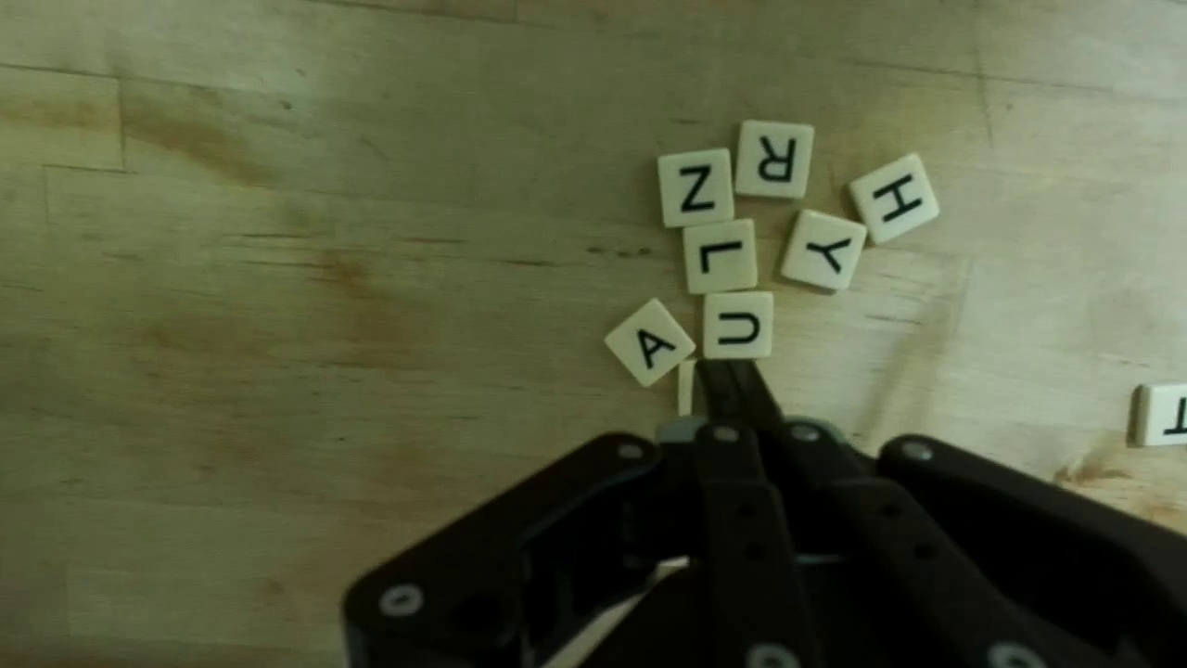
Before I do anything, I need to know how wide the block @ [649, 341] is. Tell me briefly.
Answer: Somewhere near 0.019m.
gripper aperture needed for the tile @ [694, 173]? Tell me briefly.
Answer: 0.019m, roughly.
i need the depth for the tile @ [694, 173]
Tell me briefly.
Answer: Estimated at 0.177m.
